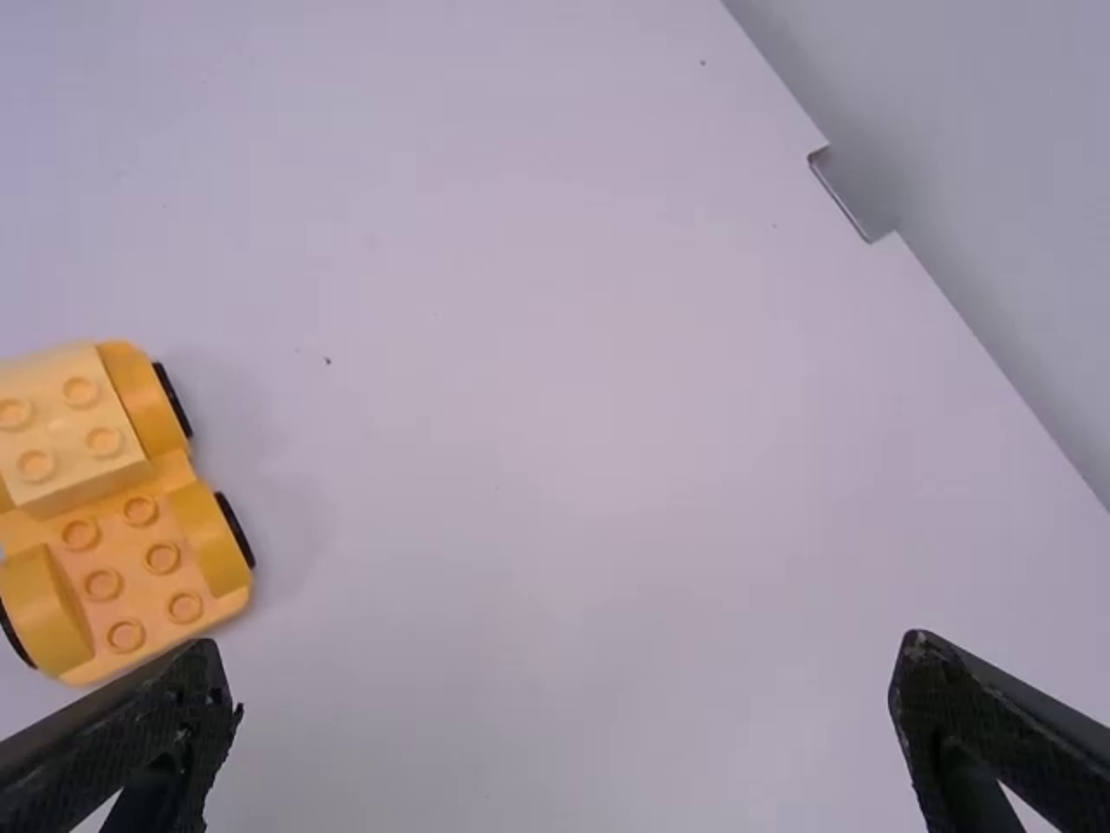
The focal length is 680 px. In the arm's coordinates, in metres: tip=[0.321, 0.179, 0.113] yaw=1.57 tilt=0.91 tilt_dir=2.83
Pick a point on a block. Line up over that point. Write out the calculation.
Block: at (71, 450)
Where the gripper would land: (400, 695)
Gap right in the picture ≈ -0.099 m
Gap up in the picture ≈ 0.060 m
Picture right, in the arm's axes = (cos(yaw), sin(yaw)) = (cos(1.57), sin(1.57)) = (0.001, 1.000)
Picture up, in the arm's axes = (-sin(yaw), cos(yaw)) = (-1.000, 0.001)
Move = gap right × picture right + gap up × picture up = -0.099 × (0.001, 1.000) + 0.060 × (-1.000, 0.001) = (-0.060, -0.099) m
Target = tip + move = (0.321, 0.179) + (-0.060, -0.099) = (0.261, 0.080) m
Length of the move = √((-0.060)² + (-0.099)²) = 0.116 m
Already lined up (within 0.02 m)? 0.116 ≥ 0.02, so no
